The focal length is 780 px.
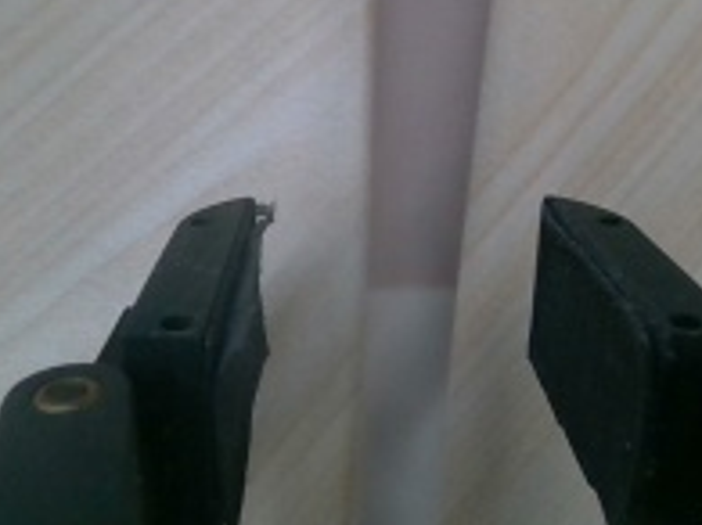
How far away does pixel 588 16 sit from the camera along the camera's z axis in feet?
0.480

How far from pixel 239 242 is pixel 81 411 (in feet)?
0.101

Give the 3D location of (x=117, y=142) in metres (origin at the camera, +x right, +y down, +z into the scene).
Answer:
(-0.042, -0.021, 0.136)

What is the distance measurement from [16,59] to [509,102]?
9.0 centimetres

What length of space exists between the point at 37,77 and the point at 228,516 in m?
0.093

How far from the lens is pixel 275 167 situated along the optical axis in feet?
0.451

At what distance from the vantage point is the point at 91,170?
5.32 inches

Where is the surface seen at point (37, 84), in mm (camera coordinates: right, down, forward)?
(-56, -32, 136)

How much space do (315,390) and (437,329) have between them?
0.077ft

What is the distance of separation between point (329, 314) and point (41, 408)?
7.1cm

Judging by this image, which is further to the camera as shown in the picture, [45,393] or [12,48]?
[12,48]

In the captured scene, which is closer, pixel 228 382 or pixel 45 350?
pixel 228 382

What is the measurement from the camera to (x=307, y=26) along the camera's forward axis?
0.142 m

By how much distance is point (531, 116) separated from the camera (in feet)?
0.468

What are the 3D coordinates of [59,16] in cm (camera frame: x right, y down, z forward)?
(-5.3, -4.5, 13.8)

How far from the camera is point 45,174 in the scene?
0.441 feet

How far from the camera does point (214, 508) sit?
0.251 ft

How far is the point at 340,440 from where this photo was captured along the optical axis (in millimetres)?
132

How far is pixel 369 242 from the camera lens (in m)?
0.137

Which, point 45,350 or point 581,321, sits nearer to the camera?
point 581,321
